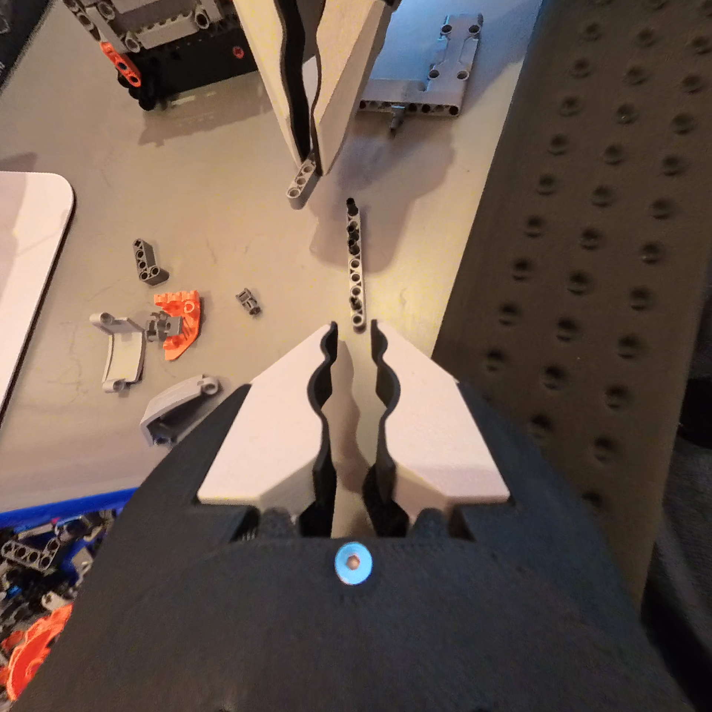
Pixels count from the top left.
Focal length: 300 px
Question: How far does the camera sit from the point at (109, 442)?
Answer: It's about 18.1 cm away.

Question: What's the camera depth reading for the point at (195, 59)?
Answer: 20.1 cm or so.

Question: Where along the depth axis is the point at (655, 290), counting from the camera?
Answer: It's about 12.4 cm away.

Question: I'd like the distance from the camera to the point at (190, 327).
Answer: About 18.2 cm.

Question: From the camera's point of view, is the point at (220, 164) more than 11 cm away?
Answer: Yes

Question: how far the point at (109, 442) from the point at (190, 327)
Answer: Roughly 8.5 cm.

Question: Is the point at (167, 355) nearer to the point the photo was taken from than the point at (249, 524)?
Answer: No

